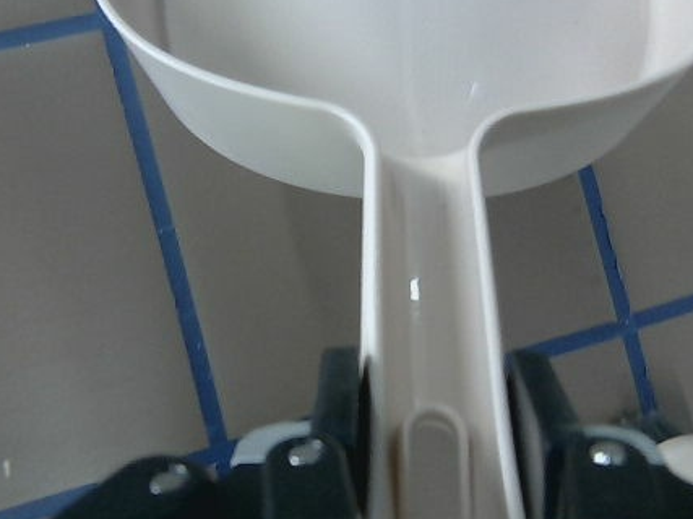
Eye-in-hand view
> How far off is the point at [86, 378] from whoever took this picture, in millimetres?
around 389 millimetres
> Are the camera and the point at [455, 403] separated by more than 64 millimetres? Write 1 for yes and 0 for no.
1
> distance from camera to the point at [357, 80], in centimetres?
around 25.1 centimetres
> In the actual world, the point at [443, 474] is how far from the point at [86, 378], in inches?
around 11.3 inches
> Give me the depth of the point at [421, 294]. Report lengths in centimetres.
around 16.8 centimetres
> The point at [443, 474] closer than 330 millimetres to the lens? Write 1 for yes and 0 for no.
1
